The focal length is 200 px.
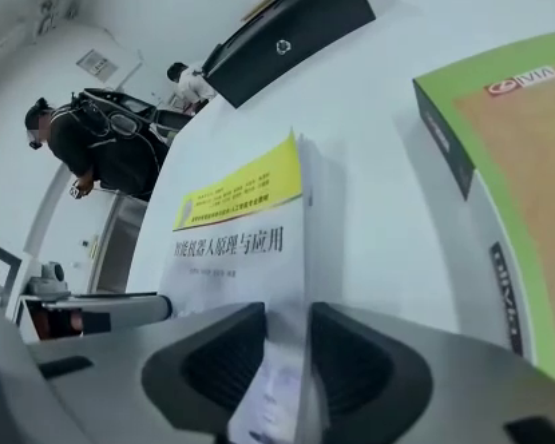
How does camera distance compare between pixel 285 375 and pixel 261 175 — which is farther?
pixel 261 175

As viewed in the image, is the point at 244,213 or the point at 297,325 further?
the point at 244,213

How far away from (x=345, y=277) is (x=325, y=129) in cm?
11.8

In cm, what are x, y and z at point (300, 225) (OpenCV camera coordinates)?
(1.4, 0.2, 12.4)

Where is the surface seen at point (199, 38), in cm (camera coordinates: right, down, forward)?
(-120.9, -271.0, 221.9)

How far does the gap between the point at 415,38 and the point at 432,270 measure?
0.210m

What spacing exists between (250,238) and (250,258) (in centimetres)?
1.3

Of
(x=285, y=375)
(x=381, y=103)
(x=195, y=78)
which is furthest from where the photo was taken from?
(x=195, y=78)

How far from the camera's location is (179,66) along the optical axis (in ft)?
6.689

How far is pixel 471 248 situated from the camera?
0.068 m

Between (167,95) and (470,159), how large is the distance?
3.974 metres

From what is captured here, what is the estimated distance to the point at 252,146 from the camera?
21.9 centimetres

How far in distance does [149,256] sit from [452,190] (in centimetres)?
40.8

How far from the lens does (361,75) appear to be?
0.483 ft

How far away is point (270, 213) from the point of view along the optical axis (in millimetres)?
131

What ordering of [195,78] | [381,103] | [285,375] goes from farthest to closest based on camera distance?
[195,78]
[381,103]
[285,375]

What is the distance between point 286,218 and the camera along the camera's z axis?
0.124 meters

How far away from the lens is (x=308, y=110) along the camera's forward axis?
0.177 meters

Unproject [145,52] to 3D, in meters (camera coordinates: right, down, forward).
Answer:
(-2.213, -2.687, 2.306)

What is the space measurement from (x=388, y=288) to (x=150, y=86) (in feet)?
13.070

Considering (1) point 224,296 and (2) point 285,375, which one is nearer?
(2) point 285,375

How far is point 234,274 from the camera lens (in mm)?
134

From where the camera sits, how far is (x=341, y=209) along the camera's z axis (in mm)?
120
